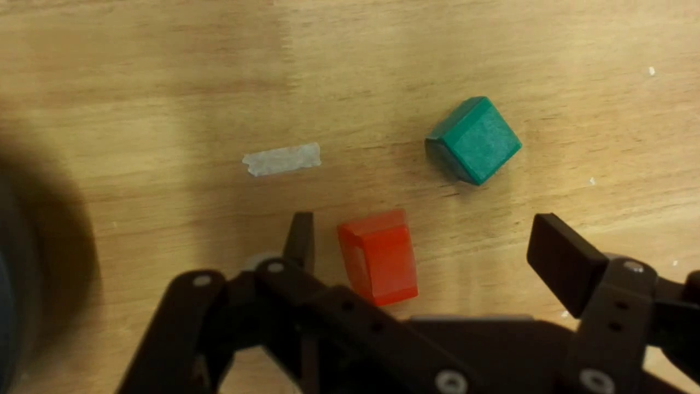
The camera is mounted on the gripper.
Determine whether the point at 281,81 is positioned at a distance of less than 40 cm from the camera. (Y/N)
Y.
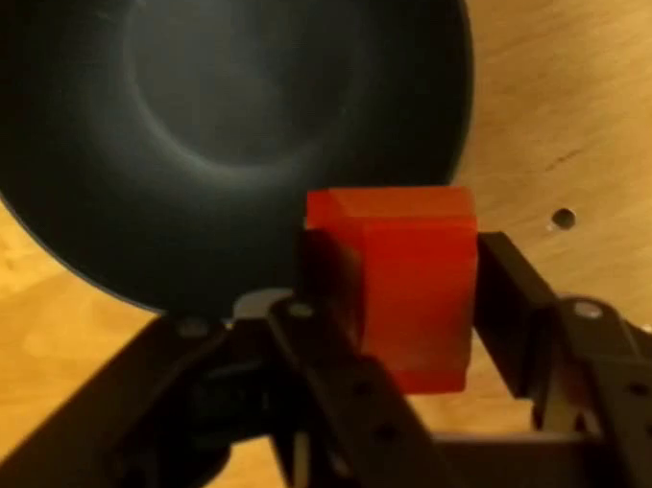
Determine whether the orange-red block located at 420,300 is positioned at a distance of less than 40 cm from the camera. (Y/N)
Y.
